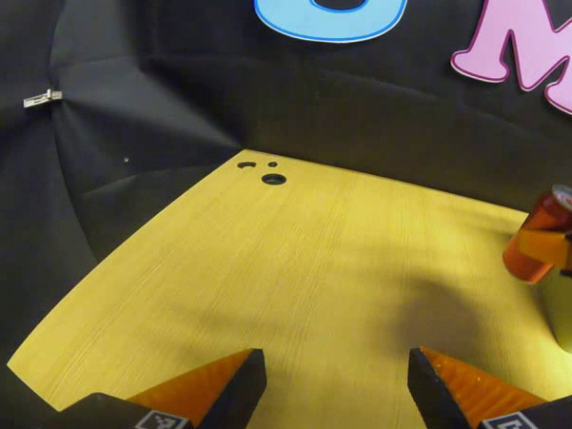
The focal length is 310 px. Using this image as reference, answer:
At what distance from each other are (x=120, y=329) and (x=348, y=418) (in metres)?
0.274

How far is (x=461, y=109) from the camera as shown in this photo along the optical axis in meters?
0.503

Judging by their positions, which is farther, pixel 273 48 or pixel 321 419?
pixel 273 48

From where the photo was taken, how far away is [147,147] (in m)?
0.691

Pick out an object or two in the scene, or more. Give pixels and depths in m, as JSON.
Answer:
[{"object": "desktop", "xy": [296, 288], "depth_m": 0.393}]

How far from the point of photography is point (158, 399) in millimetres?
94

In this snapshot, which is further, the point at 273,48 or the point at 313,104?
the point at 313,104

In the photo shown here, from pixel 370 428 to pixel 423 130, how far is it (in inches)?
23.50

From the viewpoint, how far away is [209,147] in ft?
2.395

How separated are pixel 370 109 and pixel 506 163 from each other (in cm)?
33.4

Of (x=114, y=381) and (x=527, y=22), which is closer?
(x=114, y=381)

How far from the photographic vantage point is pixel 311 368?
0.285 meters

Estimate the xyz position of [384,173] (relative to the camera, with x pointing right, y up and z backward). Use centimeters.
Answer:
(22.8, 11.0, -67.5)

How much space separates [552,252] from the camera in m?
0.194

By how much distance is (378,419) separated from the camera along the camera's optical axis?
0.225 metres

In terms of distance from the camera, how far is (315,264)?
0.439 m

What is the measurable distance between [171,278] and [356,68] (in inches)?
20.66

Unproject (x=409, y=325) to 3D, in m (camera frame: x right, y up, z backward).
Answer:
(0.152, -0.161, -0.339)
